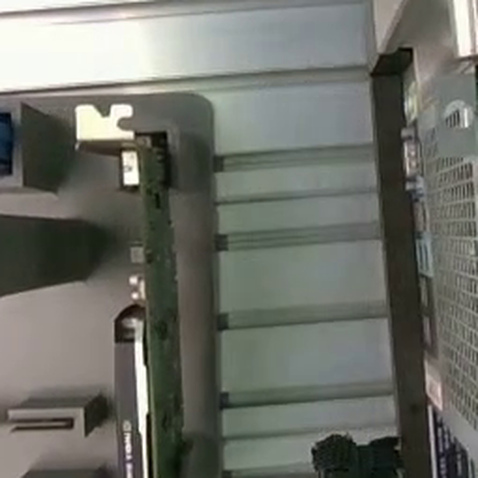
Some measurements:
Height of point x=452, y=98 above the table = 15.1 centimeters
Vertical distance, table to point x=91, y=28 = 0.0 centimeters
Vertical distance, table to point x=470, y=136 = 15.1 centimeters
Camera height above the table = 37.1 centimeters
